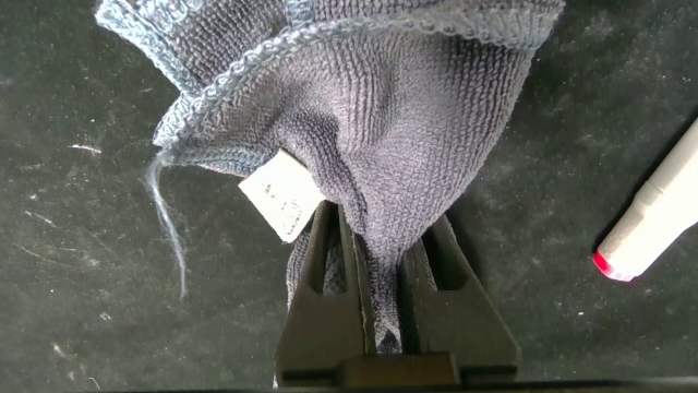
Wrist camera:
What is the distance between the camera and pixel (601, 266) (inches)?
5.3 inches
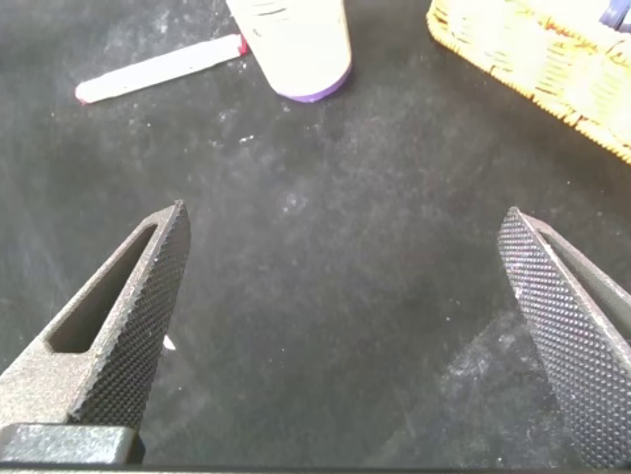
What is the distance between the camera and pixel (313, 299) (inches)?
10.1 inches
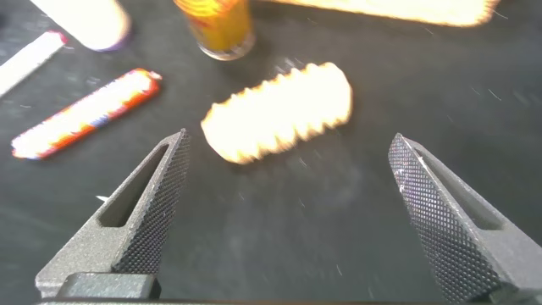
What is the distance between the camera and pixel (212, 55) (inches)?
12.4 inches
